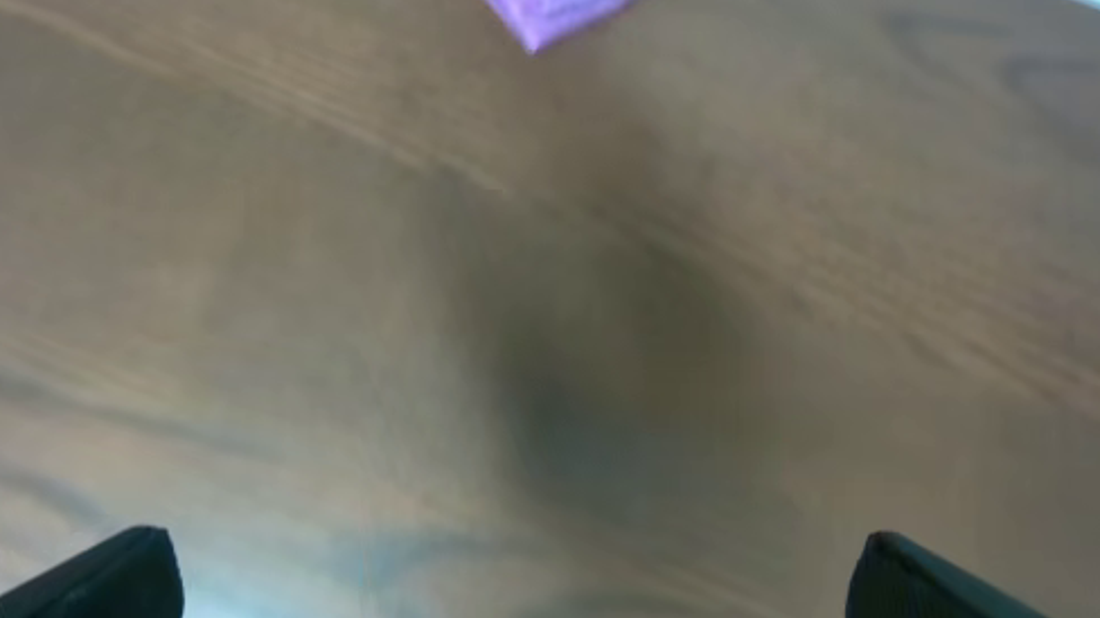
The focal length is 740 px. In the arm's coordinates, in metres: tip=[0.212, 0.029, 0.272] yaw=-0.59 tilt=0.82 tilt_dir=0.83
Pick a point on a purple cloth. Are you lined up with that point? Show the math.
Purple cloth: at (544, 5)
Going straight down, the gripper lands at: (407, 575)
Offset right in the picture ≈ 0.063 m
Offset up in the picture ≈ 0.335 m
Picture right, in the arm's axes = (cos(yaw), sin(yaw)) = (cos(-0.59), sin(-0.59)) = (0.831, -0.556)
Picture up, in the arm's axes = (-sin(yaw), cos(yaw)) = (0.556, 0.831)
Move = offset right * picture right + offset up * picture up = 0.063 * (0.831, -0.556) + 0.335 * (0.556, 0.831) = (0.239, 0.243) m
Target = tip + move = (0.212, 0.029) + (0.239, 0.243) = (0.451, 0.272) m
Distance to move = sqrt(0.239^2 + 0.243^2) = 0.341 m
Lined up (within 0.02 m)? 0.341 >= 0.02, so no
